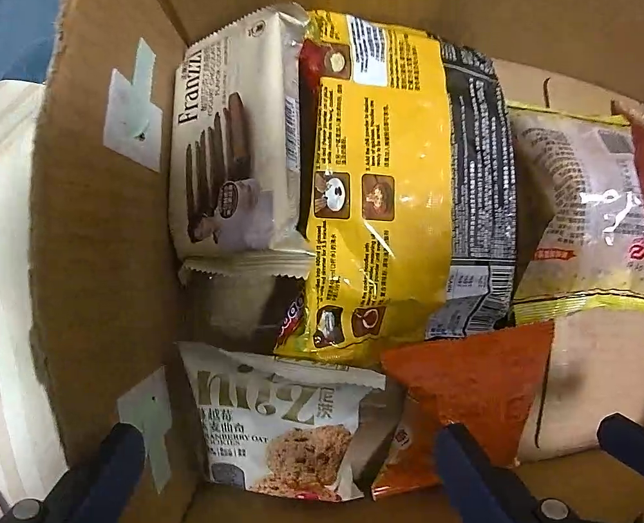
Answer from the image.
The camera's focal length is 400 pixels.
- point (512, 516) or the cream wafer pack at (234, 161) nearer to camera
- point (512, 516)
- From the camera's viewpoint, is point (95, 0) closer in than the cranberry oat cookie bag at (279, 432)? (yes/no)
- yes
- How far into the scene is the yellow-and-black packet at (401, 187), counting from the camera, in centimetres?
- about 14.6 centimetres
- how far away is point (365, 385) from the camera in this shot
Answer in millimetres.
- about 141 millimetres
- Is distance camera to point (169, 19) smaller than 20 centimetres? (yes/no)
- yes
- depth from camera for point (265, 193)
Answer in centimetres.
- about 13.5 centimetres
